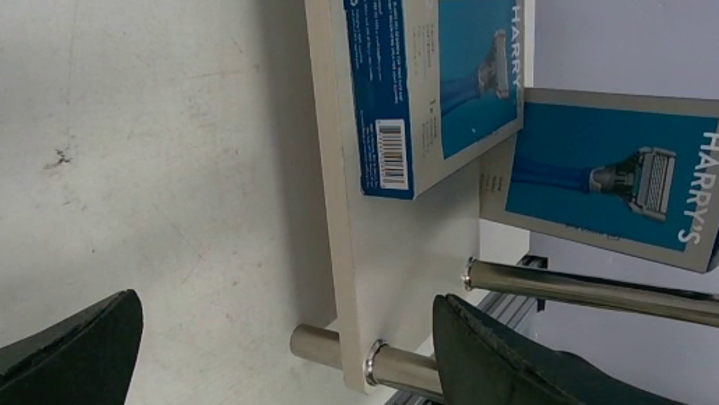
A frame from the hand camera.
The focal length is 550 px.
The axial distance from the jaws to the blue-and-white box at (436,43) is nineteen centimetres.
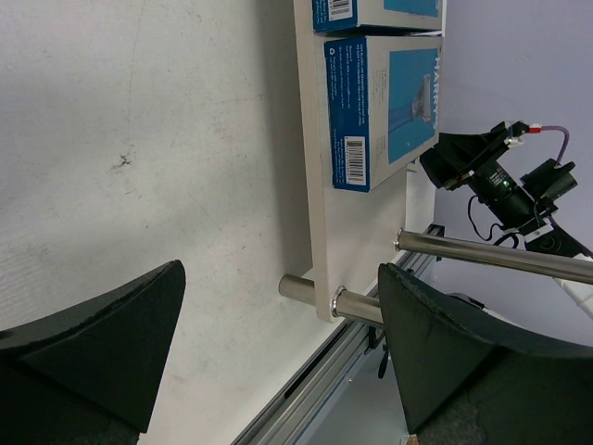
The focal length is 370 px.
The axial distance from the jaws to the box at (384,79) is eighteen centimetres.
